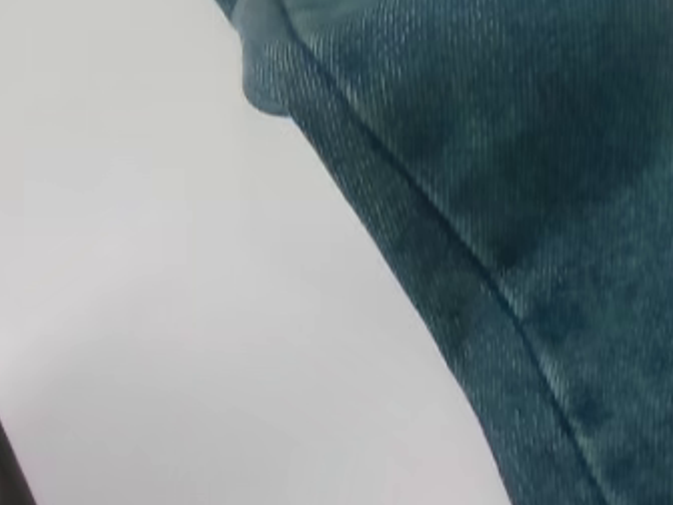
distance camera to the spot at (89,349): 29.5cm
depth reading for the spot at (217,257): 27.7cm
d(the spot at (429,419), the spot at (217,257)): 6.6cm
